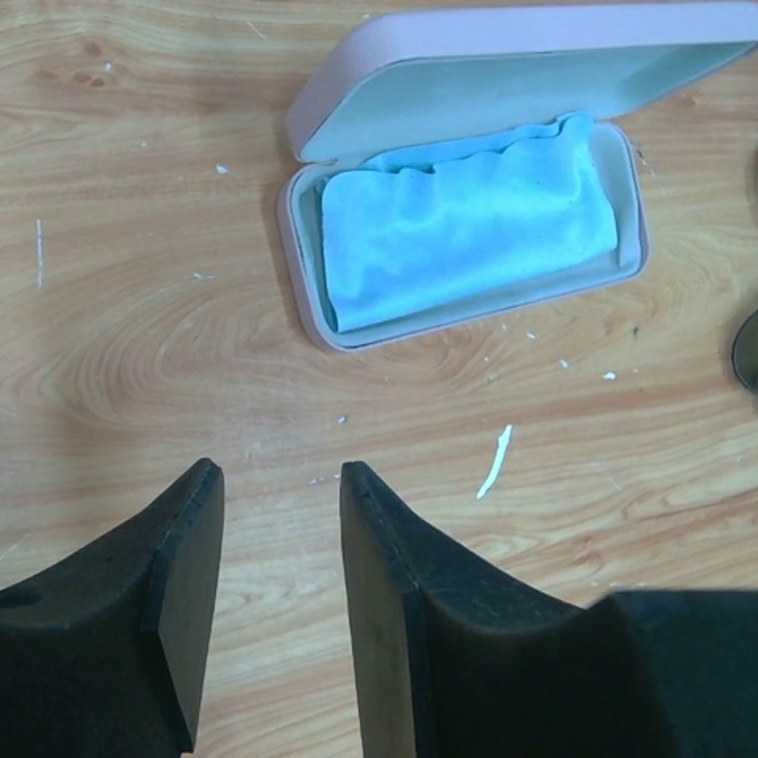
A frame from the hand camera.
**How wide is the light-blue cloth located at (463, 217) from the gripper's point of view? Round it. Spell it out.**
six centimetres

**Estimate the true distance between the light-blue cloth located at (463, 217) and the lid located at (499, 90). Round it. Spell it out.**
five centimetres

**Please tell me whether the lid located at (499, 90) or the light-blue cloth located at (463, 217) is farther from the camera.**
the light-blue cloth

